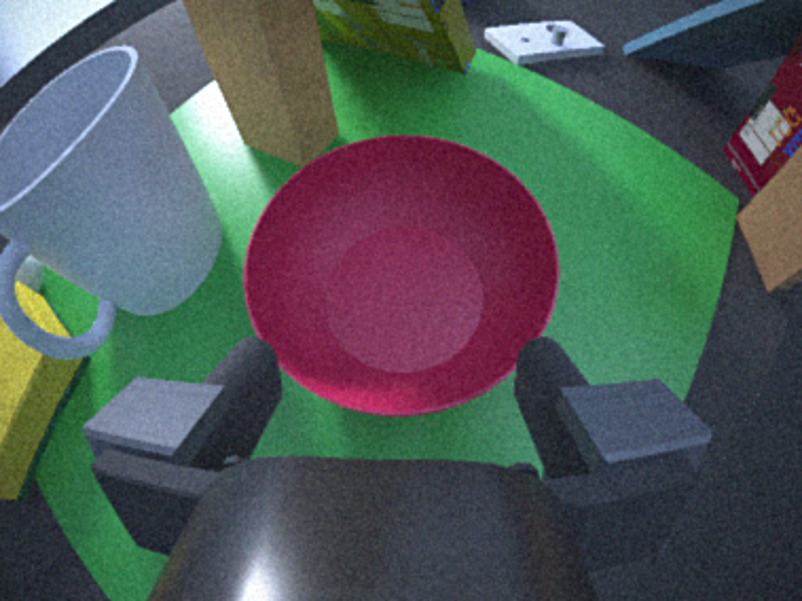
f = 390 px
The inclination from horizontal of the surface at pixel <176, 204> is 87°.
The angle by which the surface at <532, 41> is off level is 0°.
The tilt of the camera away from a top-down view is 23°.
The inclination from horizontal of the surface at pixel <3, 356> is 0°.
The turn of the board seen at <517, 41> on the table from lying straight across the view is 24°.
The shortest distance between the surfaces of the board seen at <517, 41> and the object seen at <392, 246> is 15.7 centimeters.
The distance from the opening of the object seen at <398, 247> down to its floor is 4.2 centimeters.
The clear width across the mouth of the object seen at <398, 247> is 11.9 centimeters.
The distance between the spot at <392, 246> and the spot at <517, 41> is 21.9 centimeters.
